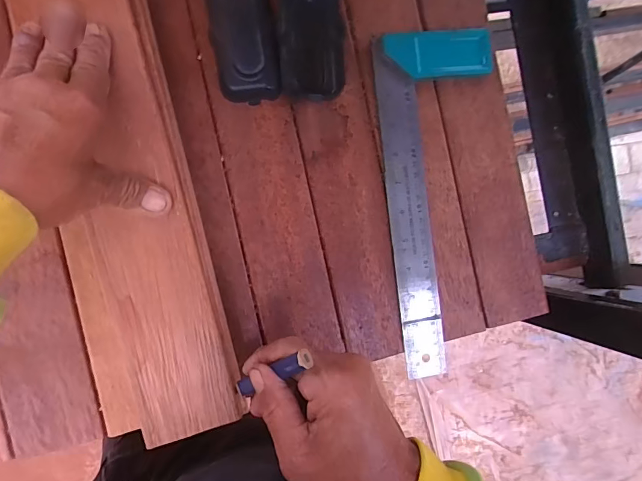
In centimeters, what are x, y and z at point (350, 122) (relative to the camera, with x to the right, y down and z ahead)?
(2.6, -10.3, 35.9)

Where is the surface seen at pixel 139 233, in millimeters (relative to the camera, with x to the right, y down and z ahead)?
(-122, -5, 274)

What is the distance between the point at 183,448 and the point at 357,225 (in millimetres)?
304

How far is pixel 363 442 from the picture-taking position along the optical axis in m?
0.222

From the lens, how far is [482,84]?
0.375 meters

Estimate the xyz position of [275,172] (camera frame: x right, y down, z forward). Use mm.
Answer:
(-39, -58, 348)

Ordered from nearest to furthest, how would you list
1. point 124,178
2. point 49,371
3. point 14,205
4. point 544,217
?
point 14,205 < point 124,178 < point 49,371 < point 544,217

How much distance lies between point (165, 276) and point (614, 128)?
4.949 feet

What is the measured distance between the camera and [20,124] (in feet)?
0.622

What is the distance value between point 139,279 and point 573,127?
0.401 m

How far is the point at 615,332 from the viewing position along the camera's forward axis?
371mm

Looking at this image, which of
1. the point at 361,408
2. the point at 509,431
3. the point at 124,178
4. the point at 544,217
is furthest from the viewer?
the point at 509,431

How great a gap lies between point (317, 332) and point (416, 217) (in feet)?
0.435

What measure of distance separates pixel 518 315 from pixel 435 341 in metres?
0.085

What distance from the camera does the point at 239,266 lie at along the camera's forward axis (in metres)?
0.343

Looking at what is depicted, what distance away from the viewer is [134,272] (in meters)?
0.274

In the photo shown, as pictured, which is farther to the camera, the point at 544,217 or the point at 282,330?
the point at 544,217

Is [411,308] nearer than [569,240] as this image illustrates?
Yes

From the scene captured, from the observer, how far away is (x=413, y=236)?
1.188 ft

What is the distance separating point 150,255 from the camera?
10.87 inches

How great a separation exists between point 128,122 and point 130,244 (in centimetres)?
8.1

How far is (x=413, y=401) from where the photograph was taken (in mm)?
1222

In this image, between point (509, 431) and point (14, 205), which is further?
point (509, 431)
